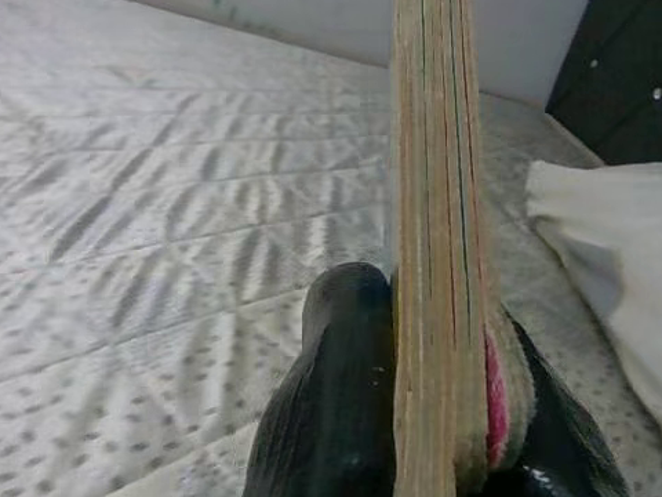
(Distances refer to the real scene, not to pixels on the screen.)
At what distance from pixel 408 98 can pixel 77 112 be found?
72.6 centimetres

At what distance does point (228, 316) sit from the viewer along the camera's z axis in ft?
1.46

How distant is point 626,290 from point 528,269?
0.16 metres

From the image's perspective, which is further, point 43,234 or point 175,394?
point 43,234

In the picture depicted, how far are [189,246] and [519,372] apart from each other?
47.9cm

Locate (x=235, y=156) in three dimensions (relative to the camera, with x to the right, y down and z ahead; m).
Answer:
(-0.119, -0.114, 0.714)

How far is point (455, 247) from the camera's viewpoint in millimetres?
71

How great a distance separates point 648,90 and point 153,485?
1.09m

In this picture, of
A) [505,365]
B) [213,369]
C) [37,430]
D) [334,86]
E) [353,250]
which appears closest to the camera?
[505,365]

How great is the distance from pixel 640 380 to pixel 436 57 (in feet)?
1.47

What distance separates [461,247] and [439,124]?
0.02m

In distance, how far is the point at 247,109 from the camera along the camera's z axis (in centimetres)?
87.8

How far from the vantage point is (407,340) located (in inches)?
2.53

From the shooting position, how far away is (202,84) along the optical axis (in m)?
0.93

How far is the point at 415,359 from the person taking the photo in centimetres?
6.3

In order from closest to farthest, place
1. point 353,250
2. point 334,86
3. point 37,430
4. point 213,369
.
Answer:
1. point 37,430
2. point 213,369
3. point 353,250
4. point 334,86

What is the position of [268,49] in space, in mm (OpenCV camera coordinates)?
(-139, -446, 1281)

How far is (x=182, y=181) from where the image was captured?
622 millimetres

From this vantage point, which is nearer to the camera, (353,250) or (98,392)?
(98,392)

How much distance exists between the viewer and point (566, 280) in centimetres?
64.3

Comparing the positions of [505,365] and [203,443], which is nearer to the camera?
[505,365]

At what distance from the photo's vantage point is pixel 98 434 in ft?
1.08

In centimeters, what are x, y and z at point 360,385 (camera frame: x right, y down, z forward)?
(0.3, 1.5, 6.3)
